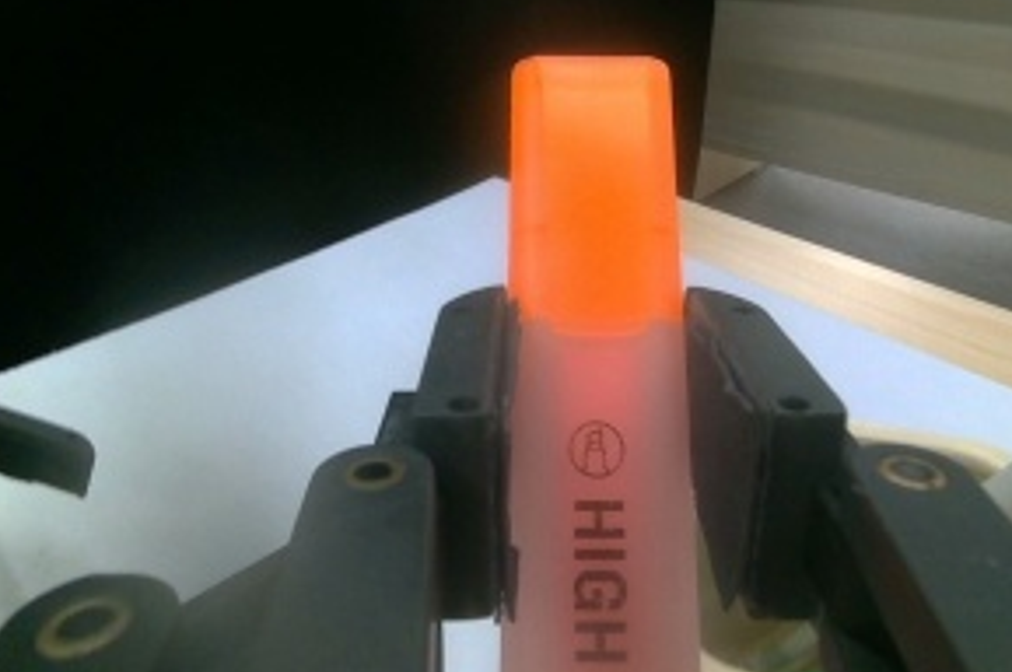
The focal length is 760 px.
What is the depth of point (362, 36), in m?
0.875
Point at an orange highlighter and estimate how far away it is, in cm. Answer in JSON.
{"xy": [604, 603], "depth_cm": 7.5}
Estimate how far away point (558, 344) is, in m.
0.082
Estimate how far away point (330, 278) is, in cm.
49.7
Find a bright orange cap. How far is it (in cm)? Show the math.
Location: (593, 239)
Endpoints: (513, 194), (674, 194)
Apparent size = 674 - 513 = 161 px
Physical size ~ 1.9 cm
Depth = focal length * physical size / apparent size = 760 * 1.9 / 161 = 9.0 cm
